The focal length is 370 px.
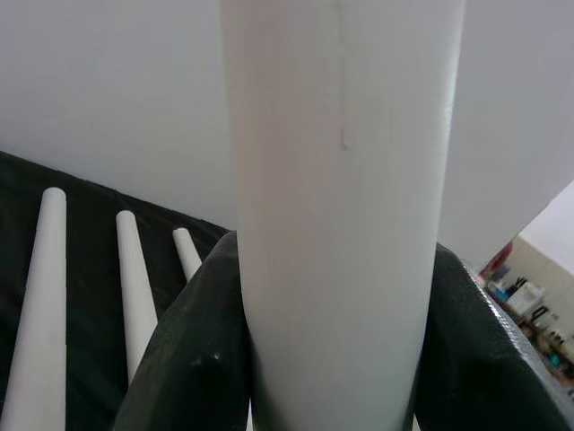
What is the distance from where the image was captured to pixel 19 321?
12.33 inches

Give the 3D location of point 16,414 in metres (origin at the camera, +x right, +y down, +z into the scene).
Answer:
(-0.187, 0.136, 0.244)

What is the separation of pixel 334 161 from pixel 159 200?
0.585 metres

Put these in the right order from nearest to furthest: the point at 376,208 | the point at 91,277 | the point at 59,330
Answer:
the point at 376,208
the point at 59,330
the point at 91,277

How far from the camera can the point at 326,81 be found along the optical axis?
2.25 inches

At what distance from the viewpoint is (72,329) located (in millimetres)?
339

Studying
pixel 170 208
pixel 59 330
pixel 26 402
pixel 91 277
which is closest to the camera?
pixel 26 402

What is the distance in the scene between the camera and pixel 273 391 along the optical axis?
6.2 centimetres

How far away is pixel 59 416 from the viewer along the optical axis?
24.6 cm

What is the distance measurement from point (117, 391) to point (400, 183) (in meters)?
0.352

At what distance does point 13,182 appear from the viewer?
17.60 inches

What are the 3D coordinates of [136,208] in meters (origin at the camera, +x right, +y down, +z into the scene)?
(-0.249, -0.009, 0.577)

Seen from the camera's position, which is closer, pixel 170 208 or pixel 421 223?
pixel 421 223

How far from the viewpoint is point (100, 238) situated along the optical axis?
1.566ft

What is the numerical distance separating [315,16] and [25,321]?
36.3 cm

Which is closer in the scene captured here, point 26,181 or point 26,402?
point 26,402

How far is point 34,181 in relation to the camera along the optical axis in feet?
1.543

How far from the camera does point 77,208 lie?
19.55 inches

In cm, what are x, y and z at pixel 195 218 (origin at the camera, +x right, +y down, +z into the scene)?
(-17.8, 0.8, 67.1)

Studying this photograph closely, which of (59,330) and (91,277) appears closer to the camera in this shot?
(59,330)

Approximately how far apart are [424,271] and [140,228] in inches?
22.06

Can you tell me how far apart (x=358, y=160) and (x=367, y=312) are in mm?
24
